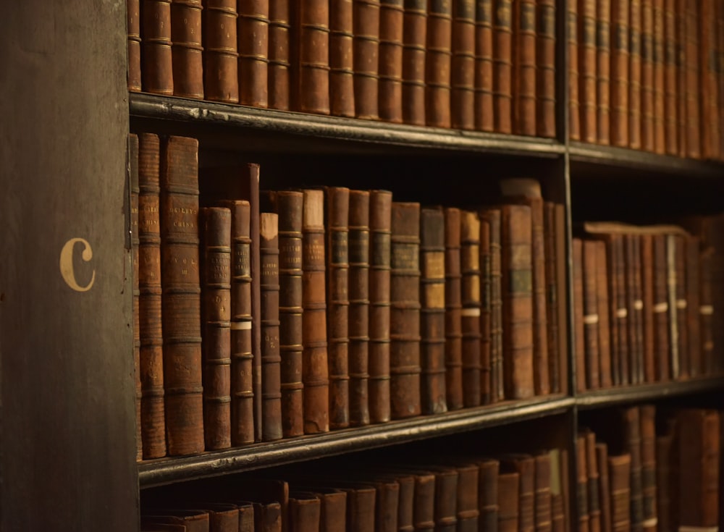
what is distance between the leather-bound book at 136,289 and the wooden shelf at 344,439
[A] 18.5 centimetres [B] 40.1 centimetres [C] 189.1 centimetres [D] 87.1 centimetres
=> [B] 40.1 centimetres
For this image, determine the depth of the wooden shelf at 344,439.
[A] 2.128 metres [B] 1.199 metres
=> [A] 2.128 metres
